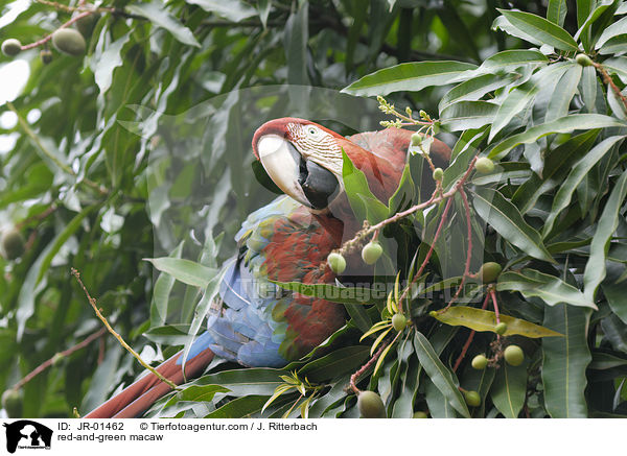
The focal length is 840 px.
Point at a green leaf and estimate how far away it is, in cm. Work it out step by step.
Location: (409, 77)
Edges: (342, 90), (475, 66)
Apparent size = √((475 - 342)² + (90 - 66)²) = 135 px
Physical size ≈ 17.5 cm
Depth = focal length · physical size / apparent size = 840 · 17.5 / 135 = 108.9 cm
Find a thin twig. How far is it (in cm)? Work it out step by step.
Location: (467, 252)
Edges: (447, 309), (463, 189)
Apparent size = √((463 - 447)² + (309 - 189)²) = 121 px
Physical size ≈ 14.2 cm
Depth = focal length · physical size / apparent size = 840 · 14.2 / 121 = 98.6 cm
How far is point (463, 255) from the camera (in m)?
0.99
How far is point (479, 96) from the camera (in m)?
1.05
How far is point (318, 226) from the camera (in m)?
1.02
